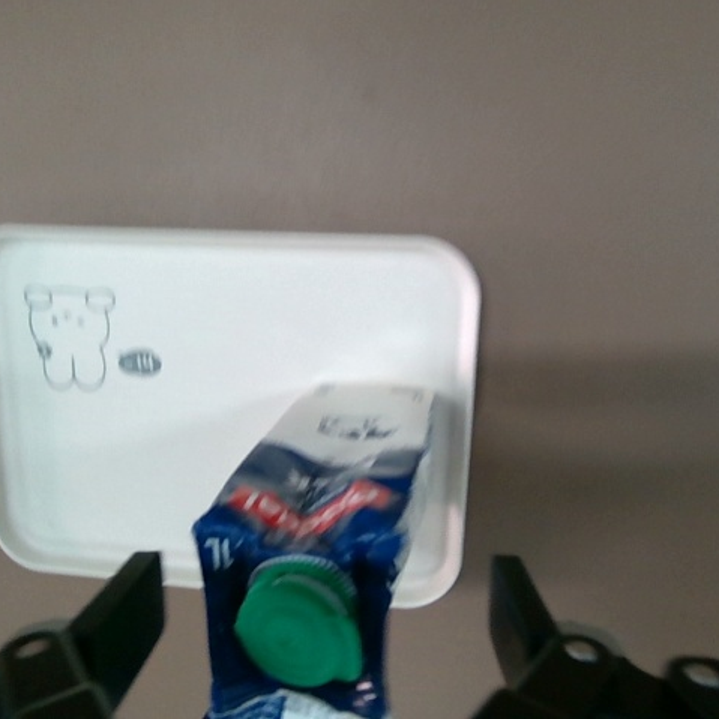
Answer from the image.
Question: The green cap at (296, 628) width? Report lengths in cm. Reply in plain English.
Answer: Around 3.5 centimetres, I'd say.

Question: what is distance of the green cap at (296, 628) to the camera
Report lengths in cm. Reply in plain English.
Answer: Close to 16.0 centimetres.

